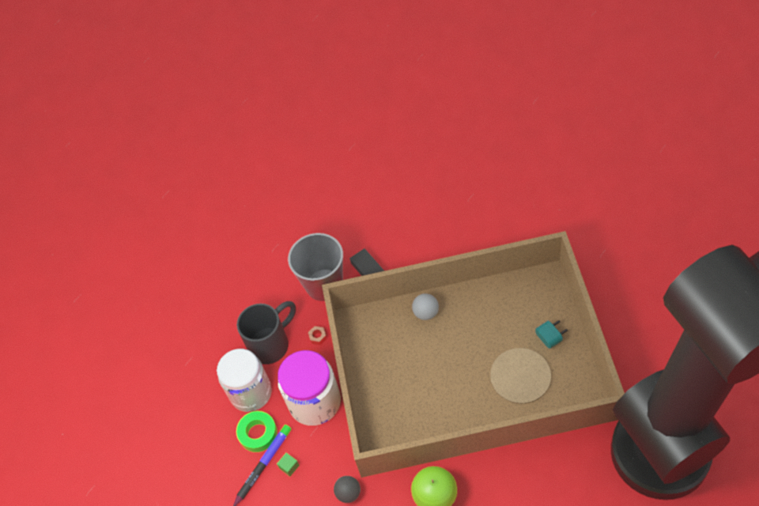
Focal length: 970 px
Q1. does the block at pixel [365, 263] sit further than 0.7m away from the lens
Answer yes or no.
A1. Yes

Q2. does the jar at pixel [309, 387] sit further than 1.8m away from the lens
Answer yes or no.
A2. No

Q3. does the point at [708, 466] sit further than 0.6m away from the lens
Answer yes or no.
A3. Yes

Q4. does the ball at pixel [425, 307] sit further than 3m away from the lens
Answer yes or no.
A4. No

Q5. does the point at [427, 409] sit further than 2.5m away from the lens
Answer yes or no.
A5. No

Q6. does the point at [448, 309] sit further than 3.8m away from the lens
Answer yes or no.
A6. No

